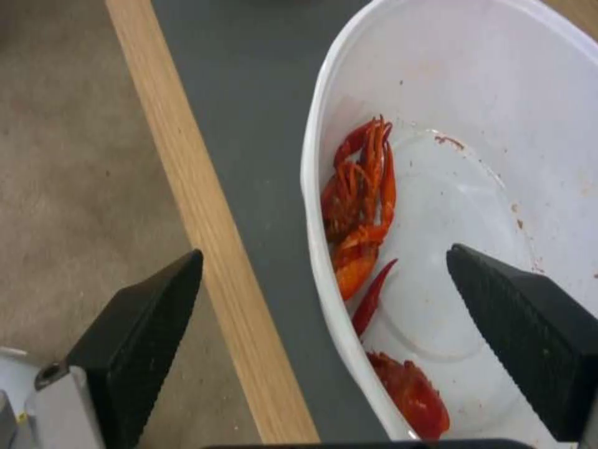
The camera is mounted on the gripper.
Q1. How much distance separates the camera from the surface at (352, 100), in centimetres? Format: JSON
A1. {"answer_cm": 20.7}

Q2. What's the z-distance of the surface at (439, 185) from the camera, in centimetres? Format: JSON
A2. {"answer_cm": 25.8}

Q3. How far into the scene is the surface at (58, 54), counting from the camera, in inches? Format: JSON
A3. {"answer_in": 41.8}

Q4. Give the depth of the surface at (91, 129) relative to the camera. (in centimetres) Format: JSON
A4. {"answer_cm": 101.5}

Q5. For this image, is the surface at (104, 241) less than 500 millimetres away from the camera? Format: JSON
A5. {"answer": false}

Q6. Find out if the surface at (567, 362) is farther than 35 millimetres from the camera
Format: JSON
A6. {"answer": true}

